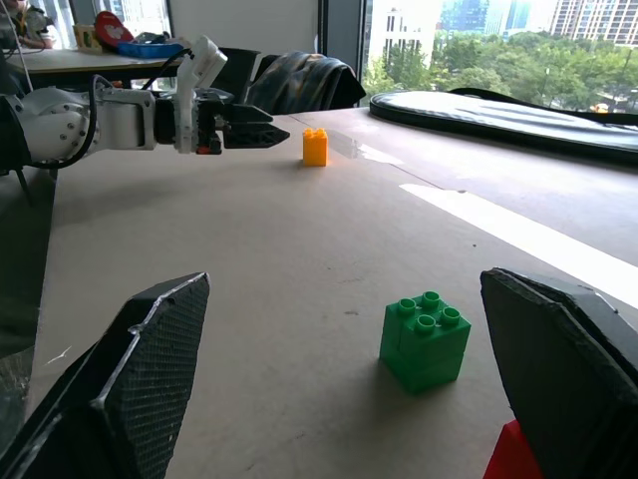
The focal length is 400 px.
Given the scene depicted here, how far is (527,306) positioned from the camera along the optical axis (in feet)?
0.253

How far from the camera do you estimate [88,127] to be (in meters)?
0.372

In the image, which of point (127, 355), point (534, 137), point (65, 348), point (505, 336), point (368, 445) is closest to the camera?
point (127, 355)

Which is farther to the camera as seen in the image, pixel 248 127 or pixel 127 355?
pixel 248 127

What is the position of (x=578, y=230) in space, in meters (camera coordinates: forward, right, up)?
(0.363, 0.248, 0.008)

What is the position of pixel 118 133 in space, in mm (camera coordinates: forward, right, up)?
(391, -195, 106)

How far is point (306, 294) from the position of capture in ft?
0.905

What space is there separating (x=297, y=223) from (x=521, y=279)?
29.2 centimetres

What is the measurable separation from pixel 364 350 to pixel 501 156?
45.4 cm

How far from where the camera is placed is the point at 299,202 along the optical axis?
0.414m

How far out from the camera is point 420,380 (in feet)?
0.650

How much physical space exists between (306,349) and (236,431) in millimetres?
62

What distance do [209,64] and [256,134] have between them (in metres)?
0.088

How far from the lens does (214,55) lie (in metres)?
0.383

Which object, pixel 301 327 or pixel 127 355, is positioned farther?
pixel 301 327

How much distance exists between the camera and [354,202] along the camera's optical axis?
417 mm

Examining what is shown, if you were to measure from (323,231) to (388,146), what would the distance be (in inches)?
11.89

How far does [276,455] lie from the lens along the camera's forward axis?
176 mm

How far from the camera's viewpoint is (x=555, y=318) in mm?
69

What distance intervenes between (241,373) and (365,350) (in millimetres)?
72

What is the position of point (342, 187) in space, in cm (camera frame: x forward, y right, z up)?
(45.4, 3.4, 6.0)

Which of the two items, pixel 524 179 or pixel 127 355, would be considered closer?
pixel 127 355

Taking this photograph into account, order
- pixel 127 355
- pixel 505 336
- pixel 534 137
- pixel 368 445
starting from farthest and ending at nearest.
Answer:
pixel 534 137, pixel 368 445, pixel 505 336, pixel 127 355
